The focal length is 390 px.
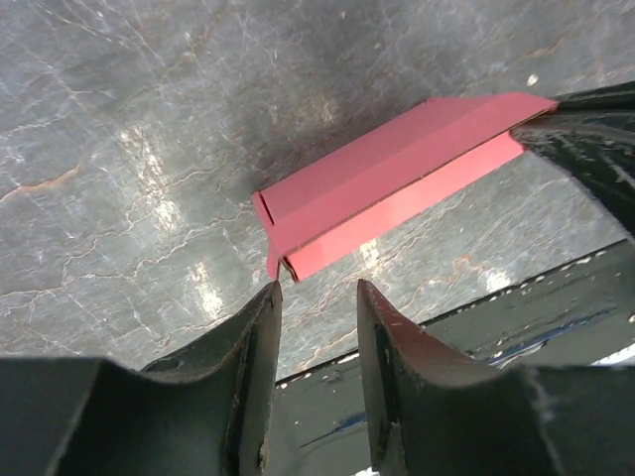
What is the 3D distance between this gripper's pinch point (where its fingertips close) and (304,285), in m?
0.118

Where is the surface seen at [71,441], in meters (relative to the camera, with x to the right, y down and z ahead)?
(-0.020, 0.016, 0.030)

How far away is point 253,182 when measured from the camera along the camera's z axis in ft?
0.772

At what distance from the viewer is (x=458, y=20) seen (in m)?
0.234

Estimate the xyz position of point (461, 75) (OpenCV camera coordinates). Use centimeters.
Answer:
(8.8, -10.4, 24.5)

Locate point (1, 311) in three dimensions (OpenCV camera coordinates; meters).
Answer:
(-0.188, 0.042, 0.224)

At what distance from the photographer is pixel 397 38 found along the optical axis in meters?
0.228

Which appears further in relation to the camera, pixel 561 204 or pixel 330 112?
pixel 561 204

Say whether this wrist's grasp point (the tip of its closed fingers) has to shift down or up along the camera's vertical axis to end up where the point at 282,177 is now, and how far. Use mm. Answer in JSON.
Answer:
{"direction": "up", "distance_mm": 57}

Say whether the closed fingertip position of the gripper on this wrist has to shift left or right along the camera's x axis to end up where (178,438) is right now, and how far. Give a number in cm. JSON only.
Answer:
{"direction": "left", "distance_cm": 1.7}

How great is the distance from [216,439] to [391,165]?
133mm

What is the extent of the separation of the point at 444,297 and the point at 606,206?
5.95 inches

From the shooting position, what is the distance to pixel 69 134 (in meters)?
0.204

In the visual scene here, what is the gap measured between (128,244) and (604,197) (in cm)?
24.2

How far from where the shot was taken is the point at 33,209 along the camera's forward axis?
21.1 cm

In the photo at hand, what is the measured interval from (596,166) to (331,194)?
0.102 meters

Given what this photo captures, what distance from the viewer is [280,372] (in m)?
0.284

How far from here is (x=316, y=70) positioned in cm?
22.4

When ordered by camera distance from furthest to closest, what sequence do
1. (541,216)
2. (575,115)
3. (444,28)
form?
(541,216) > (444,28) > (575,115)

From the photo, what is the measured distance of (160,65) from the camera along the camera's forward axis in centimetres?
20.4

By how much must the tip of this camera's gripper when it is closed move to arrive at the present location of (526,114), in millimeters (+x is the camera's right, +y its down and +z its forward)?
(87, -71, 11)

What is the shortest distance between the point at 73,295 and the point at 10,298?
3.3cm

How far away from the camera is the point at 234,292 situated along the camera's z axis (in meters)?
0.255

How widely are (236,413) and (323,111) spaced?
0.196 m

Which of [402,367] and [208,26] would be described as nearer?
[402,367]

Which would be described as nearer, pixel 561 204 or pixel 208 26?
pixel 208 26

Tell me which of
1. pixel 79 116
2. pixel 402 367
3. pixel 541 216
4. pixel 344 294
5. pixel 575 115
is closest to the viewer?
pixel 402 367
